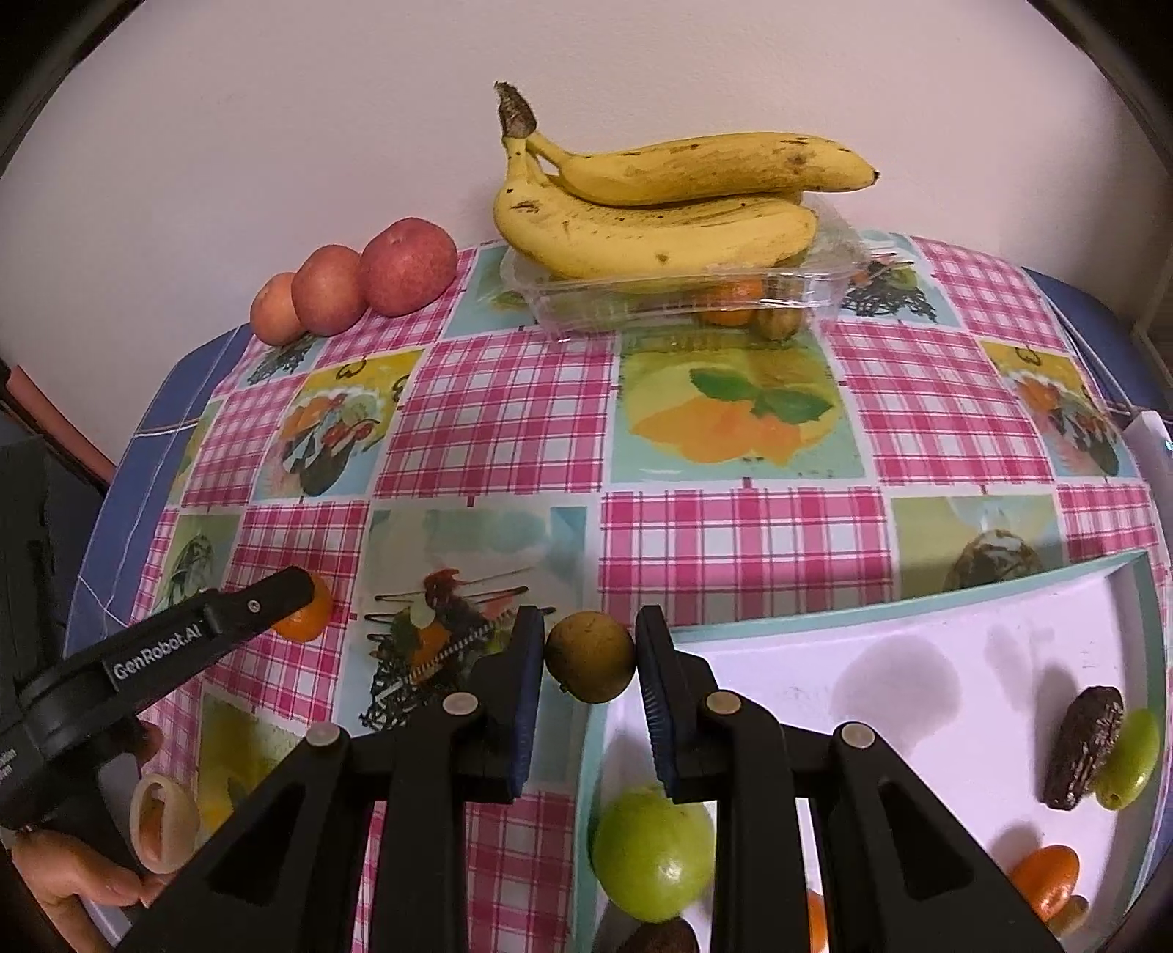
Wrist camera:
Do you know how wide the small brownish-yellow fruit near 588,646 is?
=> 2.4 centimeters
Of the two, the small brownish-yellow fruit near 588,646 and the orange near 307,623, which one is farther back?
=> the orange
